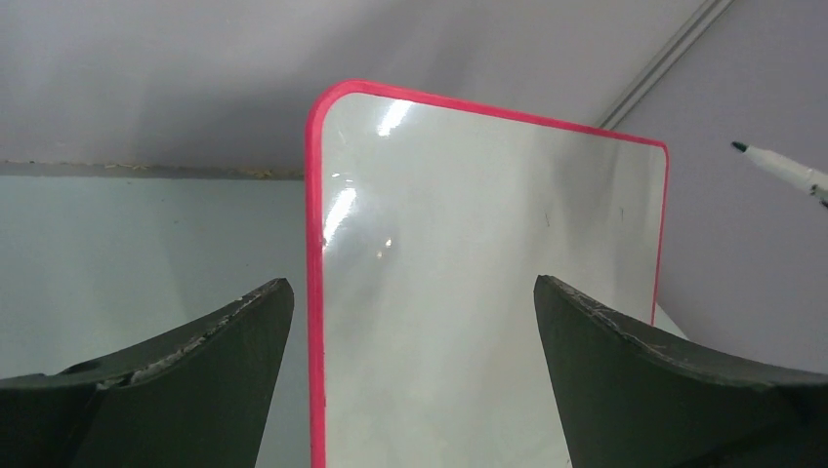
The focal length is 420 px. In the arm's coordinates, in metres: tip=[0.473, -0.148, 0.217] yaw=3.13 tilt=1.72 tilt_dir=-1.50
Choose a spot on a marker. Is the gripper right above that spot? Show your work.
Marker: pixel (798, 175)
Going straight down, the gripper lands at: (338, 385)
Error right in the picture: about 0.154 m
Error up in the picture: about 0.064 m
Picture right, in the arm's axes = (cos(yaw), sin(yaw)) = (cos(3.13), sin(3.13)) = (-1.000, 0.012)
Picture up, in the arm's axes = (-sin(yaw), cos(yaw)) = (-0.012, -1.000)
Move = error right * picture right + error up * picture up = 0.154 * (-1.000, 0.012) + 0.064 * (-0.012, -1.000) = (-0.155, -0.062) m
Goal = tip + move = (0.473, -0.148) + (-0.155, -0.062) = (0.318, -0.210) m
Length of the move = sqrt((-0.155)^2 + (-0.062)^2) = 0.167 m
Lined up (within 0.02 m)? 0.167 >= 0.02, so no
